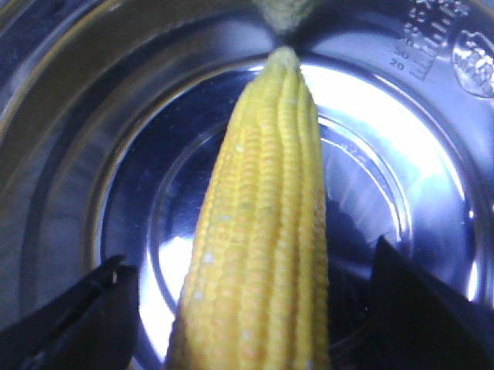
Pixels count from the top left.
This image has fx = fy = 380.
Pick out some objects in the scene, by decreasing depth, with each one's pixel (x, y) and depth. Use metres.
- metal pot: [114, 115]; 0.178 m
- yellow corn cob: [254, 294]; 0.099 m

